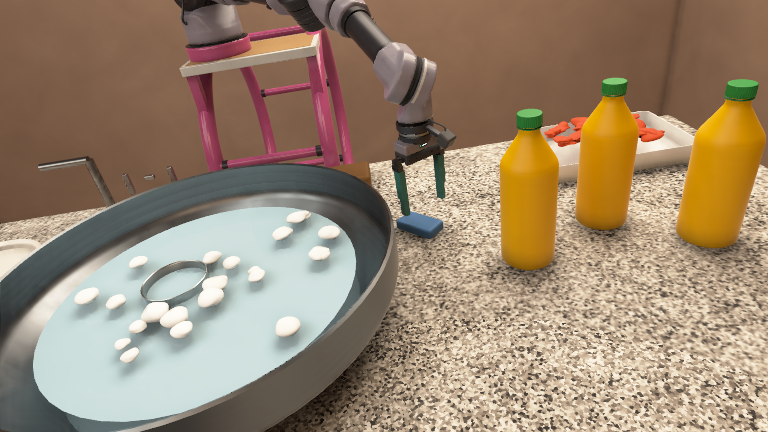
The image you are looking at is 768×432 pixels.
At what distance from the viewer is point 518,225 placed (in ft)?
2.530

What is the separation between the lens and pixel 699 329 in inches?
25.86

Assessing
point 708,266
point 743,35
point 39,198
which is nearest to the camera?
point 708,266

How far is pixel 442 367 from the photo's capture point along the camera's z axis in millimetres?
665

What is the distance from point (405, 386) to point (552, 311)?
259 millimetres

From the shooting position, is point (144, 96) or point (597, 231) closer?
point (597, 231)

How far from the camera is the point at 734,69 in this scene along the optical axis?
7.142 ft

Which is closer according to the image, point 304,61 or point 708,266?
point 708,266

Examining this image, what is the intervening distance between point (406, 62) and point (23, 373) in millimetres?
760

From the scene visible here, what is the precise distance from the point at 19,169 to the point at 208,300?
2.706 metres

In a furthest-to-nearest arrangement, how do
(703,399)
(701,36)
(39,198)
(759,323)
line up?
1. (39,198)
2. (701,36)
3. (759,323)
4. (703,399)

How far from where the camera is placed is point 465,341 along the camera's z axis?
70.0cm

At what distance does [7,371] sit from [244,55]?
0.922 metres

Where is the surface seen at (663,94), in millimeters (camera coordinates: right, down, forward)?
(1615, -702, 2717)

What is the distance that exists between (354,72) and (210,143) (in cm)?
133.9

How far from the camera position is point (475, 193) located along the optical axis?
107.0cm

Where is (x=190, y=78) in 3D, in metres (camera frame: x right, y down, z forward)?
(-0.540, -0.384, 1.312)

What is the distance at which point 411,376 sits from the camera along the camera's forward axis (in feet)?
2.162

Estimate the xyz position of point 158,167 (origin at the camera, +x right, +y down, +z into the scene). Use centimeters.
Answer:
(-130.6, -28.1, 272.2)

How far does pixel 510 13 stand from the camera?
243.4 cm

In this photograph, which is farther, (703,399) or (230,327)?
(230,327)

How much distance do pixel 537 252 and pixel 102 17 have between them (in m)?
2.463

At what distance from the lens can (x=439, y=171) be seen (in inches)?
36.91
